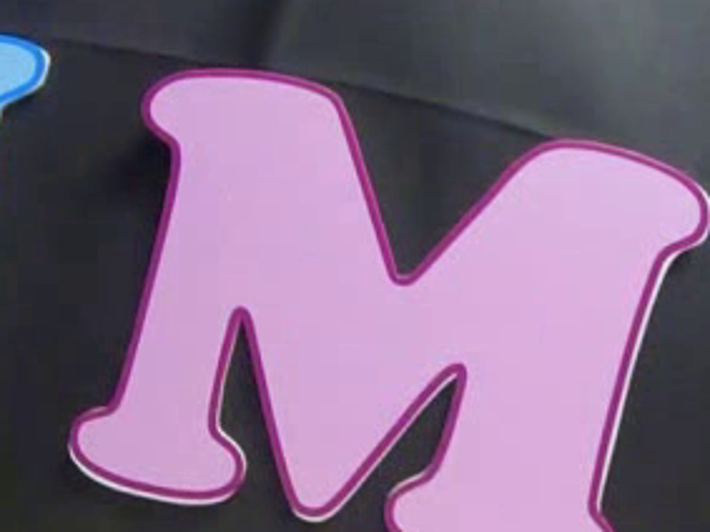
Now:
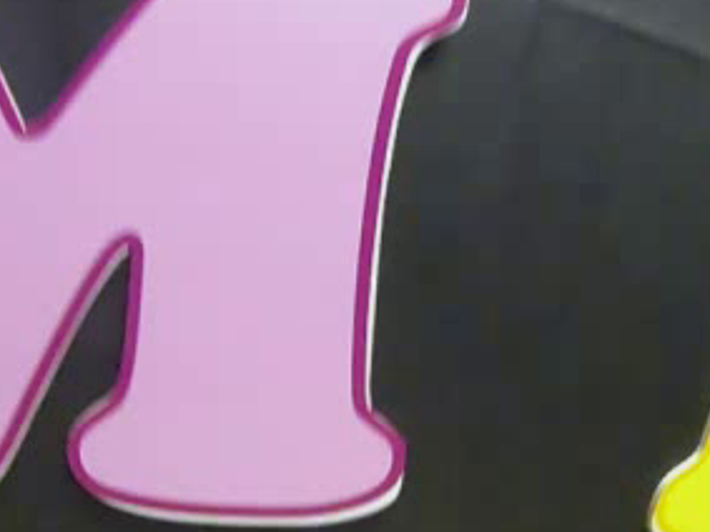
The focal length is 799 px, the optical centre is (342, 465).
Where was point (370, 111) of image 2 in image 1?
[631, 304]
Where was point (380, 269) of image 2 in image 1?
[622, 414]
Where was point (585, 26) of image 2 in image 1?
out of view
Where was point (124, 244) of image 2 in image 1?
[454, 371]
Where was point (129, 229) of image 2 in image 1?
[460, 361]
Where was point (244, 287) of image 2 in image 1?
[529, 414]
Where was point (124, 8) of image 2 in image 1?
[475, 201]
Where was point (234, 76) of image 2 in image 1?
[545, 264]
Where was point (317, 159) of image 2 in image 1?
[593, 331]
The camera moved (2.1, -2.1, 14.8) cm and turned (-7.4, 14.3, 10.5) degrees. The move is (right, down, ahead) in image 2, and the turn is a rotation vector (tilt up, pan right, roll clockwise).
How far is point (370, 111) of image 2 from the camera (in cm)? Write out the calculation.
Match in image 1: (631, 304)
Lens distortion: too large to triangulate
Depth ~ 30.6 cm
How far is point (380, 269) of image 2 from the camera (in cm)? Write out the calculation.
Match in image 1: (622, 414)
Lens distortion: too large to triangulate
Depth ~ 33.1 cm
